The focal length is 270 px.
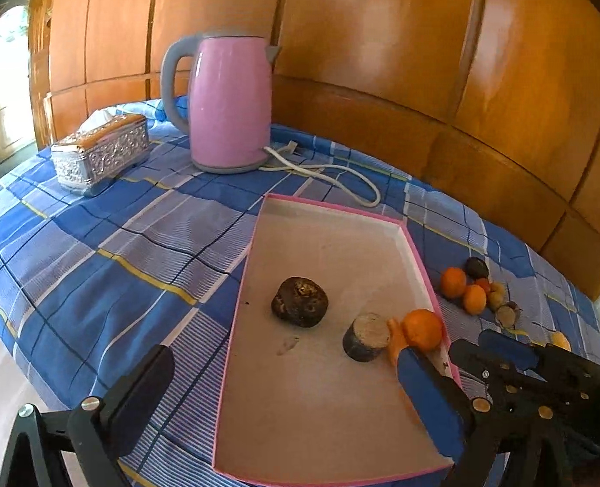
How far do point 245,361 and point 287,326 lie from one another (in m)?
0.050

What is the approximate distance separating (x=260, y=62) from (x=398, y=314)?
0.400 meters

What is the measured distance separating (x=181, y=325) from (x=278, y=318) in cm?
8.5

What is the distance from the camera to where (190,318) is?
0.209 m

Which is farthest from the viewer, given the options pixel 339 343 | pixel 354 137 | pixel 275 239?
pixel 354 137

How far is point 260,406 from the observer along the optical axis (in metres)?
0.164

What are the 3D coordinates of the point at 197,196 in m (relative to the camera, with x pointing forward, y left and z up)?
(0.367, 0.148, 0.071)

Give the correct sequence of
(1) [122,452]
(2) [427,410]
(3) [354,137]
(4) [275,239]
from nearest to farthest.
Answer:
(1) [122,452], (2) [427,410], (4) [275,239], (3) [354,137]

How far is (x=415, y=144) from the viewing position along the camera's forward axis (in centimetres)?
49.7

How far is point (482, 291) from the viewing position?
0.281m

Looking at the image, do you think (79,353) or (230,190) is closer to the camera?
(79,353)

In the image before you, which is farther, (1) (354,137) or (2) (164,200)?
(1) (354,137)

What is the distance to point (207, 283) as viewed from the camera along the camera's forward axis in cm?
24.4

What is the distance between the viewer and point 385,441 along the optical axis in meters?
0.154

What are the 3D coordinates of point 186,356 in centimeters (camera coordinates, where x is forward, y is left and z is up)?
(18.2, 8.8, -8.7)

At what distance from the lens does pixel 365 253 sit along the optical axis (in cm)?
32.3

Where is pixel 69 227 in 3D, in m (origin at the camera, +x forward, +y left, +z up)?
(0.273, 0.324, 0.032)

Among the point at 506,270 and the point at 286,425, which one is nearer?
the point at 286,425

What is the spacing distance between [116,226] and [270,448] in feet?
1.032

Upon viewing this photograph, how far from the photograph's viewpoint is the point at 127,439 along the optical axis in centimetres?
5.3

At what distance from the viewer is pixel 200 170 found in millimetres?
429

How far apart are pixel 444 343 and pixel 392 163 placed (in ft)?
1.395

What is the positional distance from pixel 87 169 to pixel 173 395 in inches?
14.58
